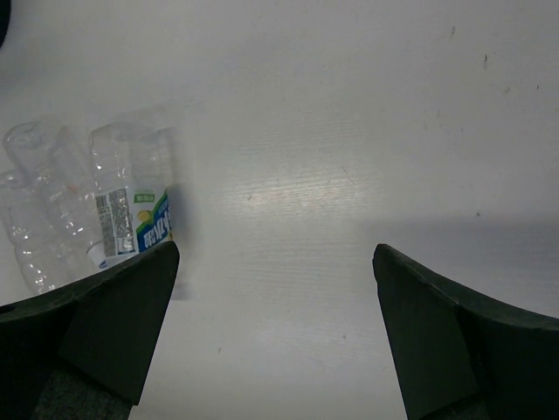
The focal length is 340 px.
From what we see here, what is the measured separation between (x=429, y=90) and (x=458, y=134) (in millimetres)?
44

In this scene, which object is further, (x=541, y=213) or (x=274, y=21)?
(x=274, y=21)

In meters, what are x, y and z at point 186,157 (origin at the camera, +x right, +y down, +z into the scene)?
(-0.113, -0.055, 0.383)

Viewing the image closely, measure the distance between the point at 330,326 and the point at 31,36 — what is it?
55.6 centimetres

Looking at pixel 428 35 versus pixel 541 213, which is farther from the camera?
pixel 428 35

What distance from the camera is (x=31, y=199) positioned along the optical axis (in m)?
0.470

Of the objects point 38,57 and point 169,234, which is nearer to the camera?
point 169,234

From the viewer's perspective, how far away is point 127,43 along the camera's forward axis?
41.0 cm

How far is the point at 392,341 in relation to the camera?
0.400 feet

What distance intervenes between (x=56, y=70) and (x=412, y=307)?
0.547 m

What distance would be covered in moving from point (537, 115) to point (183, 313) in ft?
1.280

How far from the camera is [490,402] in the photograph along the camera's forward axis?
0.065 m

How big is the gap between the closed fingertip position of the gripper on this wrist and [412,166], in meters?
0.190

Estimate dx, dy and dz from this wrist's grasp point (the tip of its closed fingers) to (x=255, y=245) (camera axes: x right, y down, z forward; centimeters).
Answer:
(-2.7, 2.0, 20.6)

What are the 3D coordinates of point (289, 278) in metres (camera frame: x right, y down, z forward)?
(0.002, 0.071, 0.342)

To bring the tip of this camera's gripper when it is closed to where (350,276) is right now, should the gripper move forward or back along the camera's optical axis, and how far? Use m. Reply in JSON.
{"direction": "forward", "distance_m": 0.169}

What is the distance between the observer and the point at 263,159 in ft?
1.139

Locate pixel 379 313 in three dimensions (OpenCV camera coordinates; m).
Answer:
(0.083, 0.096, 0.309)

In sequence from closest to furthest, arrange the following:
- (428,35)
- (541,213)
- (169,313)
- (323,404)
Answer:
(541,213)
(428,35)
(323,404)
(169,313)

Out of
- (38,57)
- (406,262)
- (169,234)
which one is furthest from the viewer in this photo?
(38,57)

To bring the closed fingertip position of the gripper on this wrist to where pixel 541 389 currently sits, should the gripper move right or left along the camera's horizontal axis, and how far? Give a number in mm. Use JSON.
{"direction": "right", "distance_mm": 46}

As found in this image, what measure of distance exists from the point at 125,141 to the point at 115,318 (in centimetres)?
30.2

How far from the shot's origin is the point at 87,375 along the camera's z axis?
87 mm

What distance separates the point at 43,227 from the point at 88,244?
0.084 meters

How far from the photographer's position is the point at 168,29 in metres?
0.385

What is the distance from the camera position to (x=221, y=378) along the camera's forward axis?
380 mm

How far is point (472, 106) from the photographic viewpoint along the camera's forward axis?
27.3 cm
